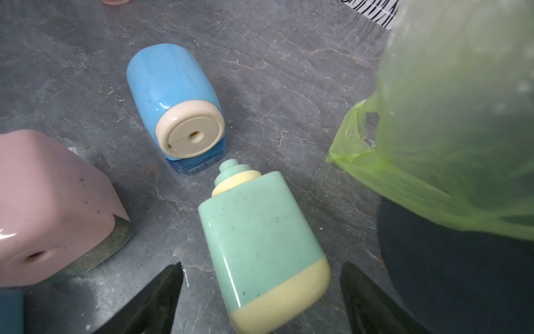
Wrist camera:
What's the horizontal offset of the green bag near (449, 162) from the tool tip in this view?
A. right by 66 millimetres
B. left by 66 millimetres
A
